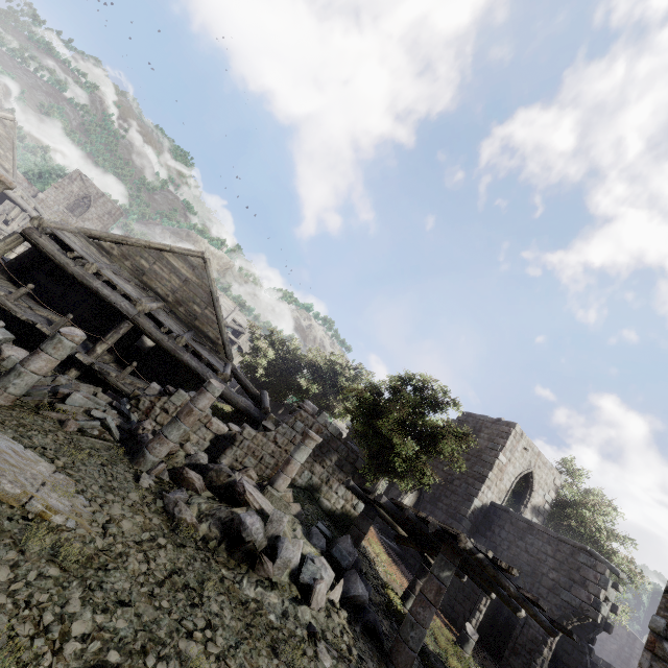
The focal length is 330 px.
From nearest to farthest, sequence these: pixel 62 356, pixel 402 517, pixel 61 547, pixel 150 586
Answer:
1. pixel 61 547
2. pixel 150 586
3. pixel 62 356
4. pixel 402 517

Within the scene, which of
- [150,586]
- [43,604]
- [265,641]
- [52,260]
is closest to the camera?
[43,604]

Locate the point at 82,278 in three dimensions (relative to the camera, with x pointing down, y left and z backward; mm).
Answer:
(-2049, 9213, -12258)

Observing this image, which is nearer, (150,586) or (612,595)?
(150,586)

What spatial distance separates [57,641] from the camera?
3859 millimetres

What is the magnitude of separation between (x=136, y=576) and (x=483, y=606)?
17.0 meters

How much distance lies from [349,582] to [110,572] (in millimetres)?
5974

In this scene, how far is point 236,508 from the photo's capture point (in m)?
8.41

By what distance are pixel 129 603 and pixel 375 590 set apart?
29.9 feet

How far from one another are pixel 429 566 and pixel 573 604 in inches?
305

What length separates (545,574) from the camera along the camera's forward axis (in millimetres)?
14797

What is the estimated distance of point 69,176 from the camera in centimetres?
3750

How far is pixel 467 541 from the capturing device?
7.89 m

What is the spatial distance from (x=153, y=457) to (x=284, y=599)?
15.1 feet

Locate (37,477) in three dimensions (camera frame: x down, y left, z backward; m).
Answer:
(2.47, 5.12, -5.75)

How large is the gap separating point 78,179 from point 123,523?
45519 mm

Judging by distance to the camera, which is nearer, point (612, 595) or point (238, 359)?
point (612, 595)

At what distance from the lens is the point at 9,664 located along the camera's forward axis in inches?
134

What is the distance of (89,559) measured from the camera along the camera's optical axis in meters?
5.12

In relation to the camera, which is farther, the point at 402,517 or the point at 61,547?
the point at 402,517

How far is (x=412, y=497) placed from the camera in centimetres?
2222

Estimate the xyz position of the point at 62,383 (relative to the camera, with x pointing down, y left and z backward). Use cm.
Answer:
(149, 817, -1004)

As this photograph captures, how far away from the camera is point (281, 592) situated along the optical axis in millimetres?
6984
